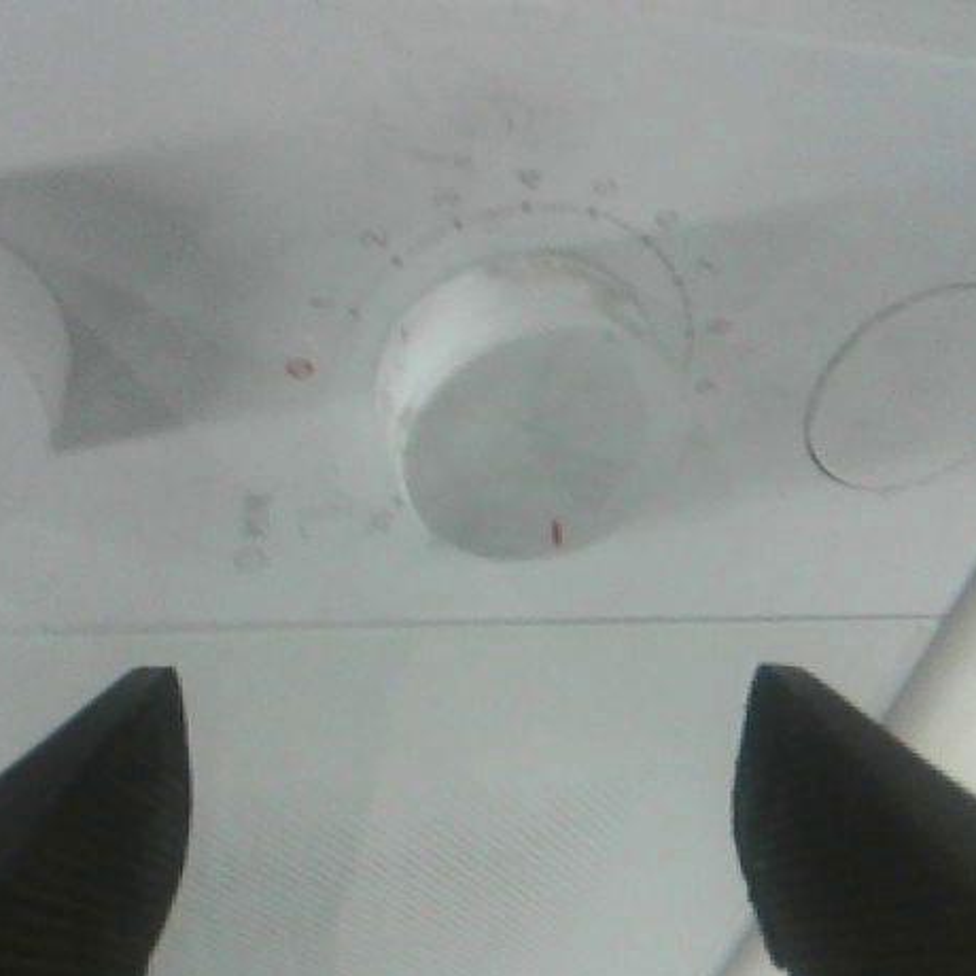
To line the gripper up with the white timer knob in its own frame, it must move 34 millimetres up.
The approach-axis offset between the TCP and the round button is 47 millimetres.
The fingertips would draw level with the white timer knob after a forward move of 17 millimetres.
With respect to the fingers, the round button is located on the right.
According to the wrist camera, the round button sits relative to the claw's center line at 28 millimetres up.
